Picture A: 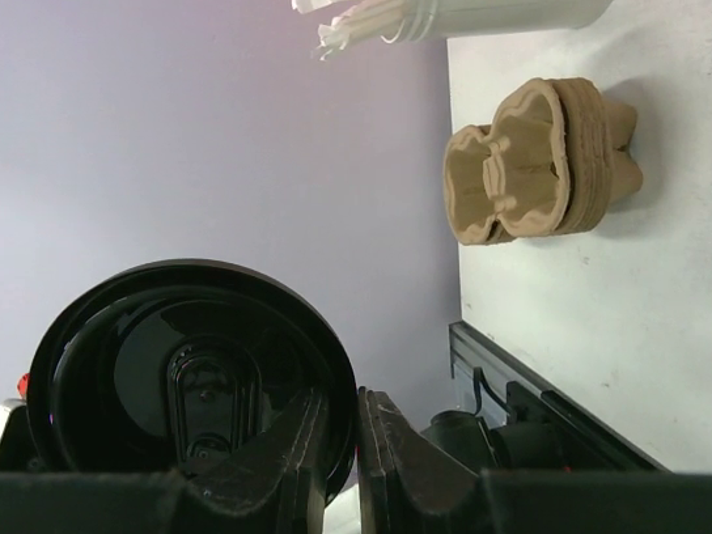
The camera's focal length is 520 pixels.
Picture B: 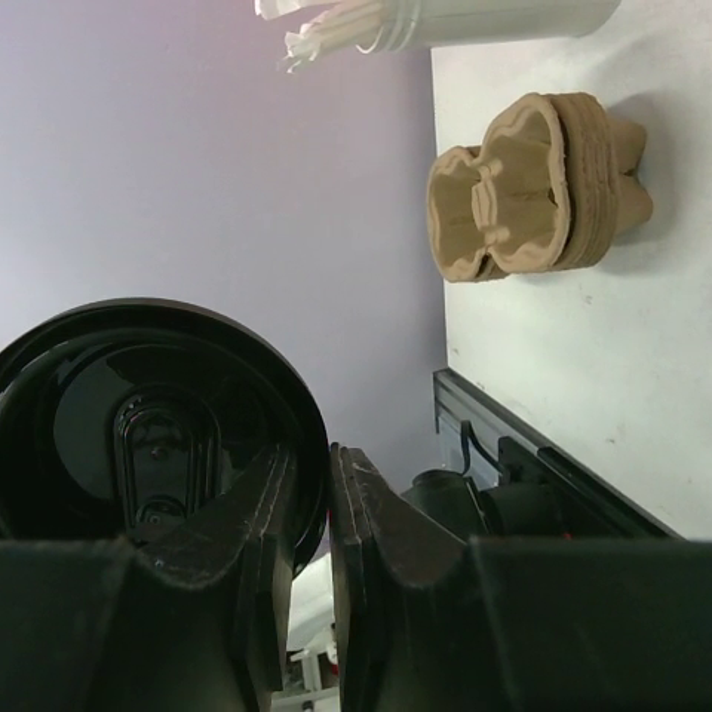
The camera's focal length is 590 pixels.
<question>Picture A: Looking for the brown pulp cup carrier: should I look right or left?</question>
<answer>right</answer>
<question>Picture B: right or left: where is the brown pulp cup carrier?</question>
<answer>right</answer>
